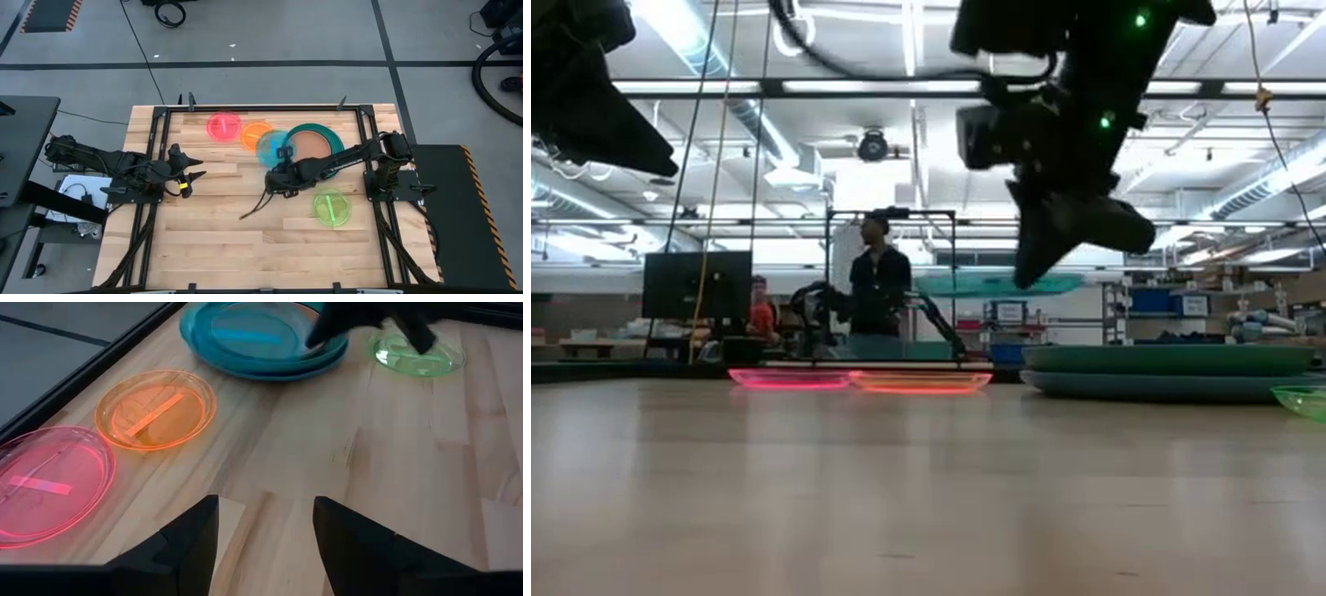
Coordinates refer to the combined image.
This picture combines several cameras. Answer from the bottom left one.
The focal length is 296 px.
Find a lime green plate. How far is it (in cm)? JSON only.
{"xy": [425, 361], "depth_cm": 48.0}
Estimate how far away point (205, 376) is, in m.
0.453
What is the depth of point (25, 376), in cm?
191.0
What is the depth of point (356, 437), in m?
0.375
